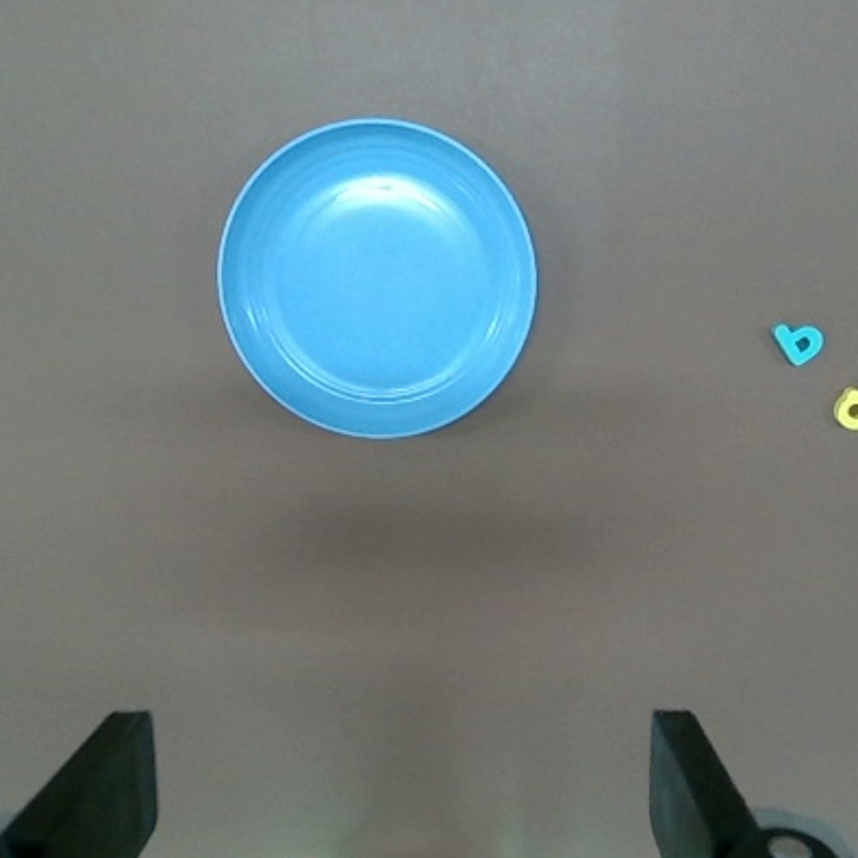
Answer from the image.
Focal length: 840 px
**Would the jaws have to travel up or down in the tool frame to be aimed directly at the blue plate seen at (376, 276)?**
Up

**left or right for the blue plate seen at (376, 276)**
Left

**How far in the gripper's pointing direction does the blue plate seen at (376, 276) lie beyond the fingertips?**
389 mm

